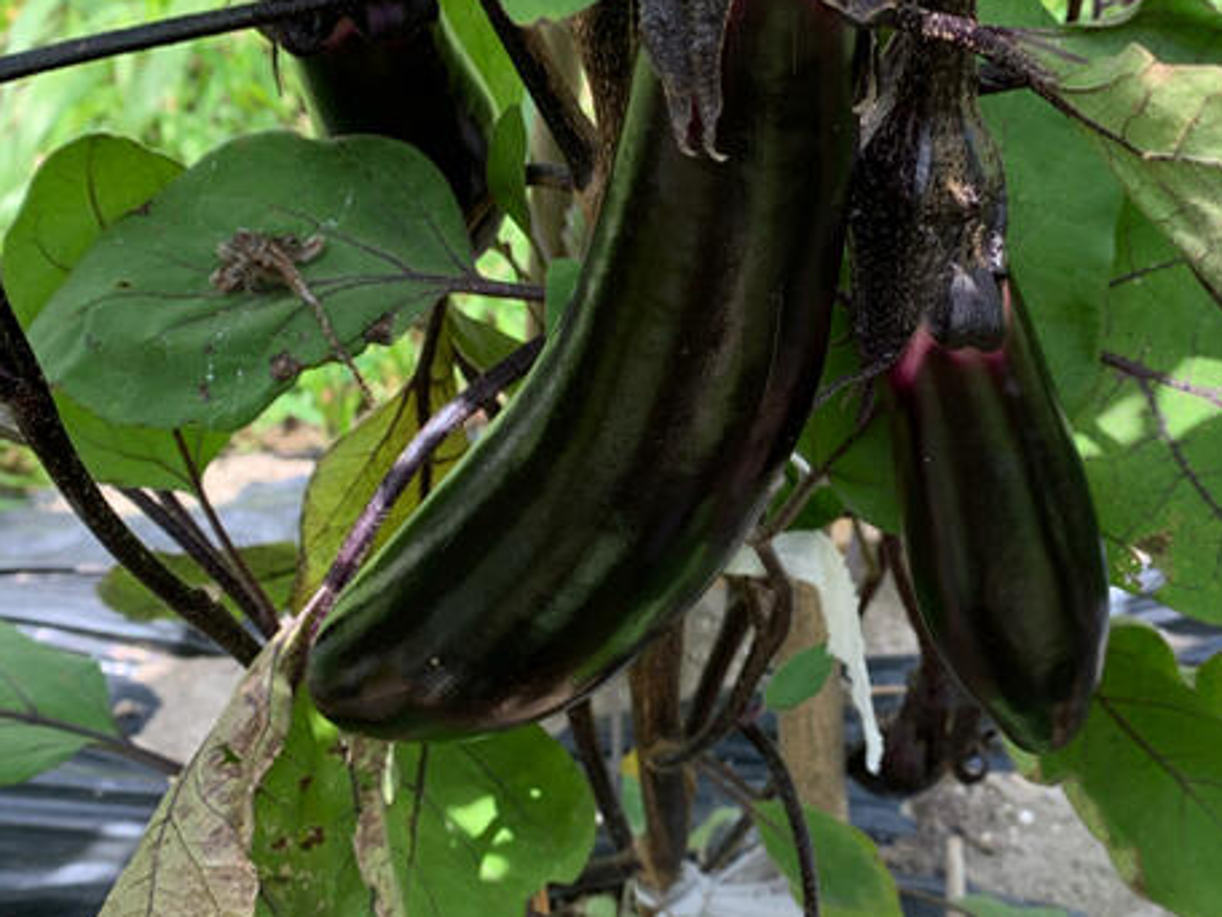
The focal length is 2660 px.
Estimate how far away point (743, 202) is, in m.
0.449
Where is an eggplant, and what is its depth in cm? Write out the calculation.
Pixel: (631, 400)
Opposite edges: (430, 730), (848, 30)
Span in the image = √((848 - 430)² + (730 - 30)²) = 815 px
Physical span ≈ 14.5 cm
Depth = focal length × physical span / span in the image = 2660 × 14.5 / 815 = 47.3 cm
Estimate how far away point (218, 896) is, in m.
0.541
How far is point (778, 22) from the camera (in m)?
0.442
